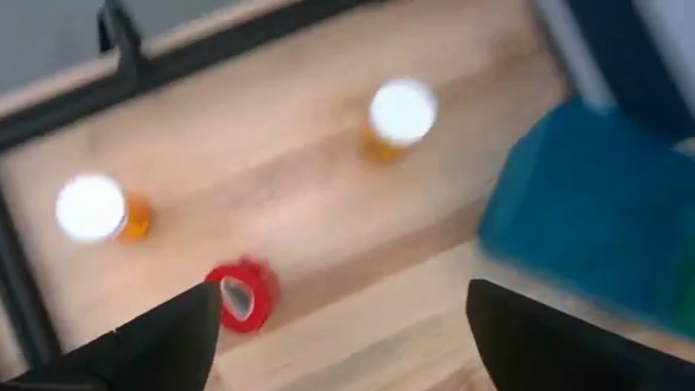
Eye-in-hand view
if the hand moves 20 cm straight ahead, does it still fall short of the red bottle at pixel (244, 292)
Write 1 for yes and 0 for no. 0
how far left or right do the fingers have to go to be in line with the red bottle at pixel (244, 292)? left by 5.0 cm
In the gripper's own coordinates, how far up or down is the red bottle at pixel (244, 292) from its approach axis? down by 5.9 cm
